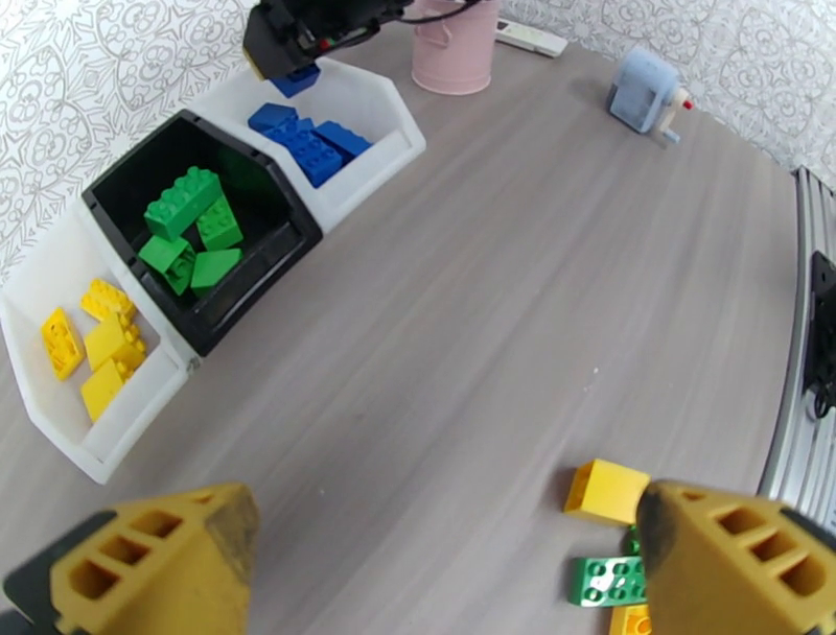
How far must you still advance to be level with the black bin located at (280, 228)?
A) 0.436 m
B) 0.213 m
B) 0.213 m
The yellow brick located at (605, 494): how far in front of the fingers, along the direction the hand points?
A) 0.083 m
B) 0.363 m
C) 0.174 m
A) 0.083 m
to get to the blue brick located at (300, 80), which way does the gripper go and how far on each axis
A) left 0.104 m, up 0.102 m and forward 0.269 m
B) right 0.104 m, up 0.102 m and forward 0.269 m
C) left 0.104 m, down 0.102 m and forward 0.269 m
D) right 0.104 m, down 0.102 m and forward 0.269 m
A) left 0.104 m, up 0.102 m and forward 0.269 m
Which way is the yellow brick located at (605, 494), left or right of the gripper jaws?
A) right
B) left
A) right
State whether the black bin located at (280, 228) appears left or right of the gripper.
A) left
B) right
A) left
